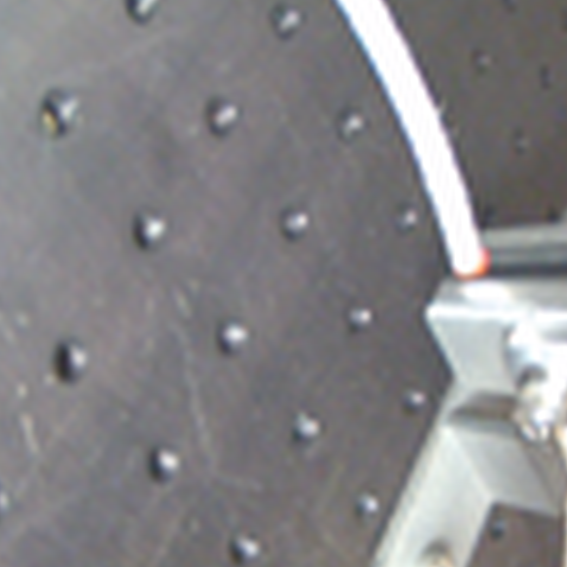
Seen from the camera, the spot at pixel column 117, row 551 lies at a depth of 5 inches.
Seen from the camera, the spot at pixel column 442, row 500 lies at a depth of 7 inches.
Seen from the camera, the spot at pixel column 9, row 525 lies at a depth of 4 inches.
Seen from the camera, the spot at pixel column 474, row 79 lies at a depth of 7 inches.
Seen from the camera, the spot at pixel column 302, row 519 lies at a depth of 6 inches.
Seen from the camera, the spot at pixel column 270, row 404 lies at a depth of 6 inches.
